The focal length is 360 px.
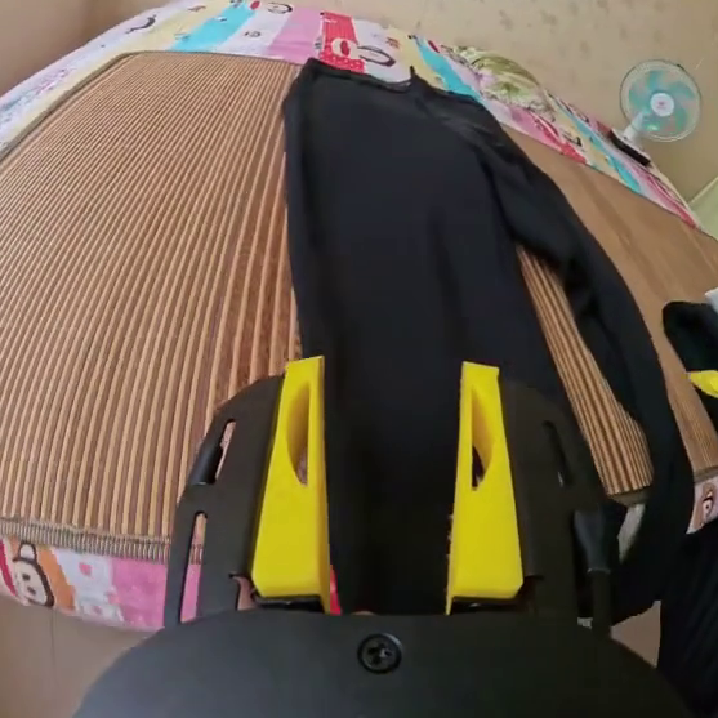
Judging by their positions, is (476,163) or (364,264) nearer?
(364,264)

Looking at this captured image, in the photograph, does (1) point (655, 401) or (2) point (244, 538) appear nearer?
(2) point (244, 538)

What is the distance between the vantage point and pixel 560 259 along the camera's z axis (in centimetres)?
36.5

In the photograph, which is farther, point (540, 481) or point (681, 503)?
point (681, 503)

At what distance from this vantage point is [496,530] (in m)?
0.067

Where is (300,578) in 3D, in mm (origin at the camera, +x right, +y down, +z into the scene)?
(-12, 41, 62)

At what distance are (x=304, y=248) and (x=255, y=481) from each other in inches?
9.48

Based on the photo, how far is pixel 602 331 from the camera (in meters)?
0.333

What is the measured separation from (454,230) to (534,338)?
0.137 meters

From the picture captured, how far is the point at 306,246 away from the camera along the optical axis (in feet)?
0.954

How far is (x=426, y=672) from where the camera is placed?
4.1 centimetres

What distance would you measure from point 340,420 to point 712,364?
0.522m

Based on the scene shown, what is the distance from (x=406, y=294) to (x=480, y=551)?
0.842 feet

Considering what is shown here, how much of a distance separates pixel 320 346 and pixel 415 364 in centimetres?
7.4

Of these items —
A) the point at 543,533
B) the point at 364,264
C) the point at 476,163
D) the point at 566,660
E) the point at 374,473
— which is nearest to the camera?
the point at 566,660

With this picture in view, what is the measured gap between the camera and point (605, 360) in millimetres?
321

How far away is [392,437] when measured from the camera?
0.239 meters

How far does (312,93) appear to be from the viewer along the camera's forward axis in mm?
455

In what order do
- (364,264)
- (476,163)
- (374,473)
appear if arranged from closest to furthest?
(374,473)
(364,264)
(476,163)

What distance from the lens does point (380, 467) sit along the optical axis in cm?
23.1

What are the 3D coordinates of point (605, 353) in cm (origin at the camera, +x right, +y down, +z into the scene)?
(25.4, -0.7, 32.4)

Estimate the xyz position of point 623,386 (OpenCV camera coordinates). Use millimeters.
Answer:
(266, 26, 306)

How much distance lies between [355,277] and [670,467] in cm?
35.1
